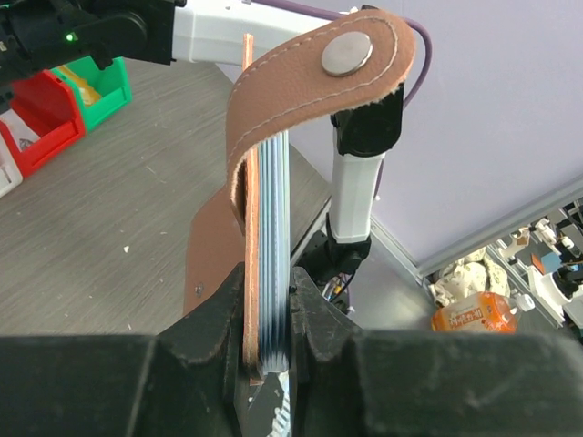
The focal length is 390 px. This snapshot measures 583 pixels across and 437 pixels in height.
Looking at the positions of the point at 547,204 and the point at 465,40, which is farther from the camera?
the point at 547,204

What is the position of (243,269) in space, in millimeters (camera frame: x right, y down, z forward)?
(-16, 17, 130)

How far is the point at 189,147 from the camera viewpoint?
2.292 ft

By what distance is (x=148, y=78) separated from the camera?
0.721 m

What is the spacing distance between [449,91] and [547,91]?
0.545ft

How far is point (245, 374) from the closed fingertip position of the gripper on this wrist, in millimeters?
51

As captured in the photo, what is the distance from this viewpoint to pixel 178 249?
568mm

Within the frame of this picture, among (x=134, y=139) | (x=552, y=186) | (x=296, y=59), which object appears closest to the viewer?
(x=296, y=59)

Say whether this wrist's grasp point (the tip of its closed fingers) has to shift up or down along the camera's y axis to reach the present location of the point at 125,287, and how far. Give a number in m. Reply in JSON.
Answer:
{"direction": "down", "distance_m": 0.068}

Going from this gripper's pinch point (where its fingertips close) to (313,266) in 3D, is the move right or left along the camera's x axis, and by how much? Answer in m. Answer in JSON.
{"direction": "right", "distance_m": 0.048}

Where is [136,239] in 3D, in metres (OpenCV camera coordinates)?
(-0.214, 0.029, 0.532)

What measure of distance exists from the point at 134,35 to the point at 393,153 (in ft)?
2.229

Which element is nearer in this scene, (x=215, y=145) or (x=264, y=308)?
(x=264, y=308)

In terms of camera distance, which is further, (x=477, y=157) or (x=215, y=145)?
(x=477, y=157)

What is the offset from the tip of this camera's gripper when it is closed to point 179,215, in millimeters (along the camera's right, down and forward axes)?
(-164, -24, 455)

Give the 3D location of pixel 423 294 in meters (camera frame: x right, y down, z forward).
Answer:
(0.315, 0.183, 0.957)

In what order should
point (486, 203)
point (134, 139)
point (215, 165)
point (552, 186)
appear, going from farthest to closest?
point (486, 203) > point (552, 186) > point (215, 165) > point (134, 139)

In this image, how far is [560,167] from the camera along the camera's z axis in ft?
2.590

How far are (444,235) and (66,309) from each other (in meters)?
0.804

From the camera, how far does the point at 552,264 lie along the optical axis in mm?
1448

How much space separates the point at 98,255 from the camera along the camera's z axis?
0.486 meters

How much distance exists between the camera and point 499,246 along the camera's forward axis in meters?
1.404

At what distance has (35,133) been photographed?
1.668 ft

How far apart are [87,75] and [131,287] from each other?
13.83 inches

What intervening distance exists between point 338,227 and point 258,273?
18.78 inches

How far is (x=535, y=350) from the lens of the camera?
34 millimetres

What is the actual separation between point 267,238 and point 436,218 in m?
0.885
